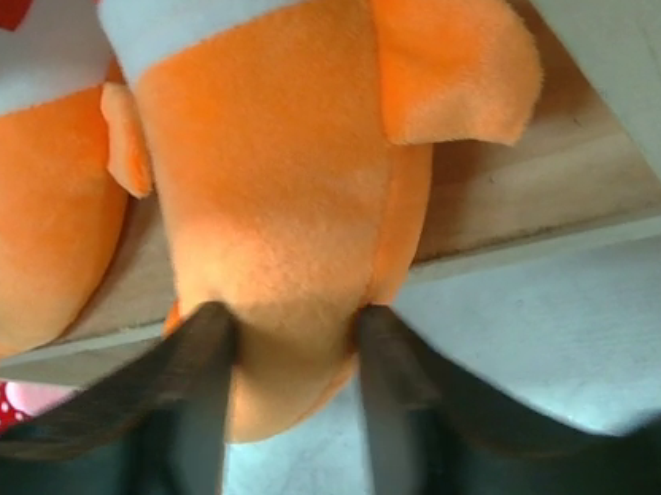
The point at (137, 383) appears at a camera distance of 9.1 cm.
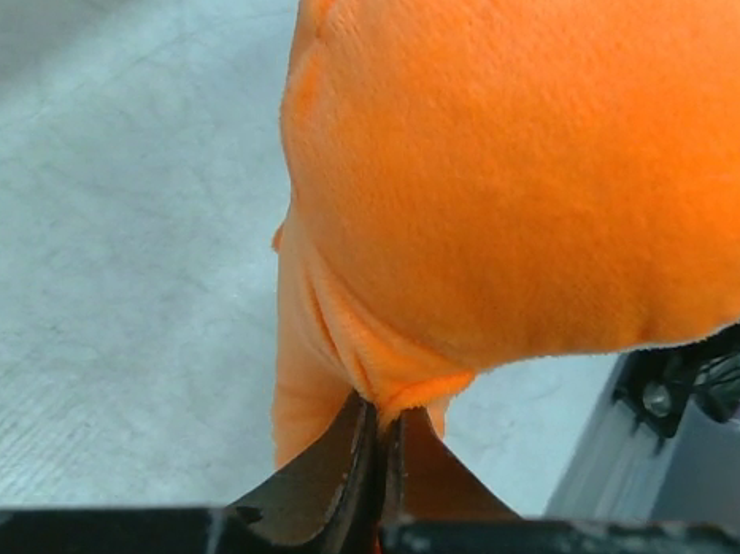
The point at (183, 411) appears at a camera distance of 35.0 cm.
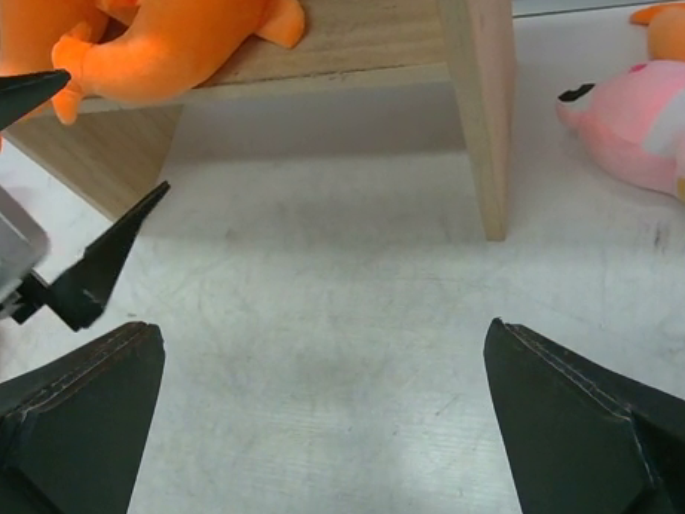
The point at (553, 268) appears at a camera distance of 47.6 cm.
